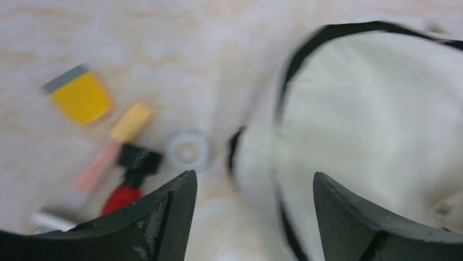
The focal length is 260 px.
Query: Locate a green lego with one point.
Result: Not in frame.
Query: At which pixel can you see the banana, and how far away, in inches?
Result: Not in this picture.
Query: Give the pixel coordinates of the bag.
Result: x=386, y=121
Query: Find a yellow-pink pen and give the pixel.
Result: x=115, y=143
